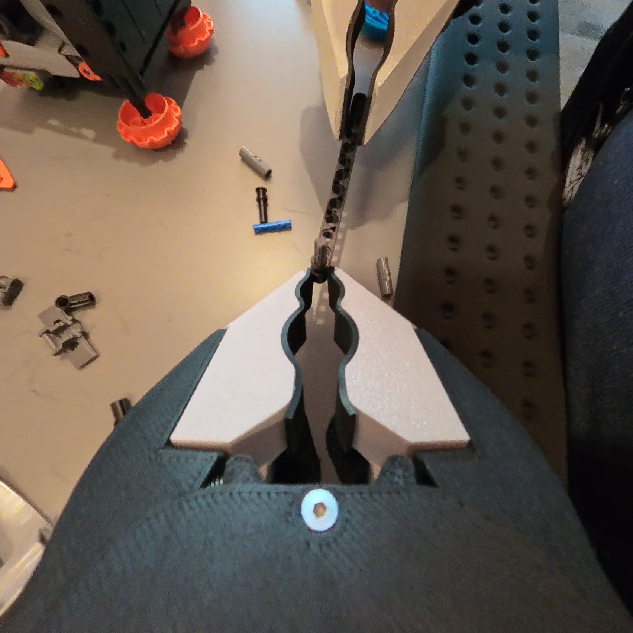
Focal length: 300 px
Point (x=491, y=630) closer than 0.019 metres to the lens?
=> no
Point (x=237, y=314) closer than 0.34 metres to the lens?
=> yes
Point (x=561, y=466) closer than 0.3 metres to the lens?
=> yes
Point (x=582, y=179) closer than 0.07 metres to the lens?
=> no
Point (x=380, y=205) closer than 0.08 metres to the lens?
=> no
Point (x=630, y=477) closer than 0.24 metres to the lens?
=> yes
